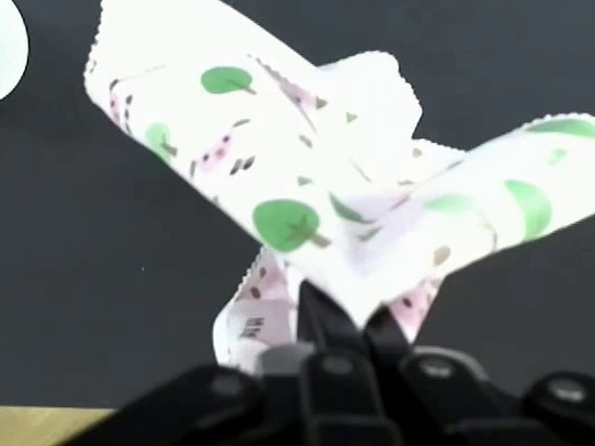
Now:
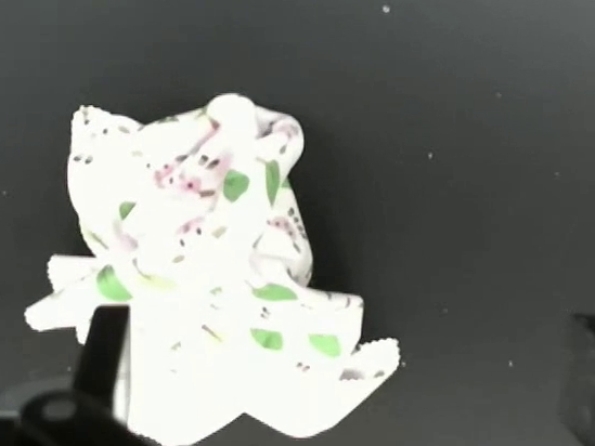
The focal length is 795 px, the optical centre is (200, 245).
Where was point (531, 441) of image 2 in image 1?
[516, 30]
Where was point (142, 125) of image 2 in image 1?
out of view
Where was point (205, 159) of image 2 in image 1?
out of view
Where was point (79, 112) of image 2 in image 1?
out of view
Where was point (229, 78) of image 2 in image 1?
out of view
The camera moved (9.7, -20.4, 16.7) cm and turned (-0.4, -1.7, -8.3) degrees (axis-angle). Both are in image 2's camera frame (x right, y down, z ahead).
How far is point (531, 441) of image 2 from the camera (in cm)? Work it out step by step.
In image 1: (516, 30)
Lens distortion: small
Corrected for the turn = (516, 30) rotated by (0.4, 1.7, 8.3) degrees = (573, 72)
Shift in y = 72 - 441 = -369 px
Pixels from centre = 72 - 245 = -173 px
Depth = (focal length × move down - pixels from centre × move ahead) / shift = (795 × (-20.4) - (-173) × 16.7) / (-369) = (-16218 - (-2889.1)) / (-369) = -13328.9 / (-369) = 36.1 cm
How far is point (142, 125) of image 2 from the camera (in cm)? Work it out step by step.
In image 1: out of view, so can't triangulate
Depth by eye ≈ 31.7 cm
